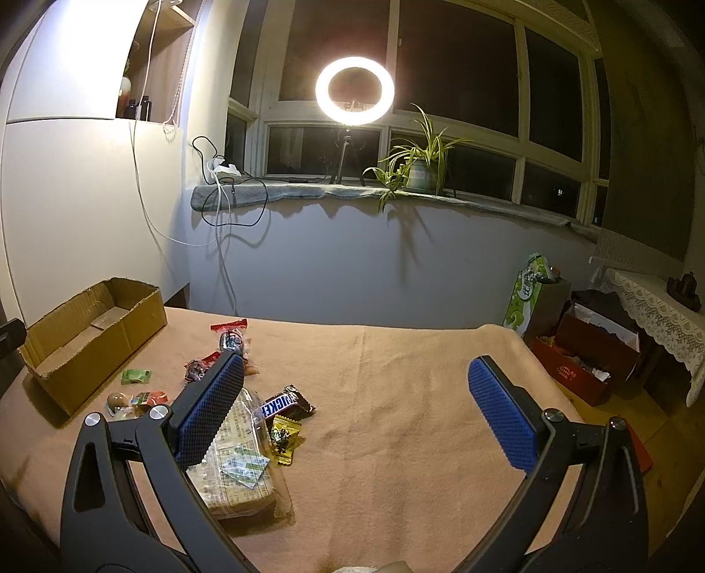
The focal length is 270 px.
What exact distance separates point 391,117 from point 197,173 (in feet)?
3.441

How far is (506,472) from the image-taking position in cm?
17.8

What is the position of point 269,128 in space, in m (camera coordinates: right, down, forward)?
(-0.482, -0.843, 1.315)

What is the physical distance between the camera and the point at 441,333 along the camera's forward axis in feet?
1.367

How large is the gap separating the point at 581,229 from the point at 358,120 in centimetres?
92.8

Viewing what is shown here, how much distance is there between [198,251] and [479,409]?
86.5cm

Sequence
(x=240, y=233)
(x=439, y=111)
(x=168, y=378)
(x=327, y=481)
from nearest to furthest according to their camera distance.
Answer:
(x=327, y=481) → (x=168, y=378) → (x=240, y=233) → (x=439, y=111)

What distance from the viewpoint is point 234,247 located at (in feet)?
2.546

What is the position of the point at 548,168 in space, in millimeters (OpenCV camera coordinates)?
(1324, -740, 1375)

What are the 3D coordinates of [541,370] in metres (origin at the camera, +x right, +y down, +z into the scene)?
(0.269, 0.134, 0.303)

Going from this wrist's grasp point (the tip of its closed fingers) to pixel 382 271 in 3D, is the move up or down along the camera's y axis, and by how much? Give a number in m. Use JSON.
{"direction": "up", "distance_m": 0.055}

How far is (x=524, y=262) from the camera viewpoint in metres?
0.805

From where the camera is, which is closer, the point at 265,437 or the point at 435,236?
the point at 265,437

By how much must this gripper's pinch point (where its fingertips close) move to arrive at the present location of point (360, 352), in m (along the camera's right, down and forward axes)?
(0.008, 0.066, 0.231)

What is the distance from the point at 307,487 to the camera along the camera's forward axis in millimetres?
174

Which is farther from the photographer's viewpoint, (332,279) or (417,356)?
(332,279)

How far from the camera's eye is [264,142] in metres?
1.323

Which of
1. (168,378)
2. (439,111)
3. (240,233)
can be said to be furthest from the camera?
(439,111)

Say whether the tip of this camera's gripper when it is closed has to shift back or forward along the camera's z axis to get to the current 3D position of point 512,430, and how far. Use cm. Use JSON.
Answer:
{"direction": "back", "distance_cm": 6.3}

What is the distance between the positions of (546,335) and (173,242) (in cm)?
128.9

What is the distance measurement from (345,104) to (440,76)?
35.81 inches

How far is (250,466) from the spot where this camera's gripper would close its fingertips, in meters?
0.133

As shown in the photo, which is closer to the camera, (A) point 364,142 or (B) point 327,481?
(B) point 327,481

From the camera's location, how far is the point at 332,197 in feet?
2.397

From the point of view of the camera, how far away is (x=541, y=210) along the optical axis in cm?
147.6

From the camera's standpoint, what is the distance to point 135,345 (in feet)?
0.931

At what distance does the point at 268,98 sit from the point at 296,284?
113.6 cm
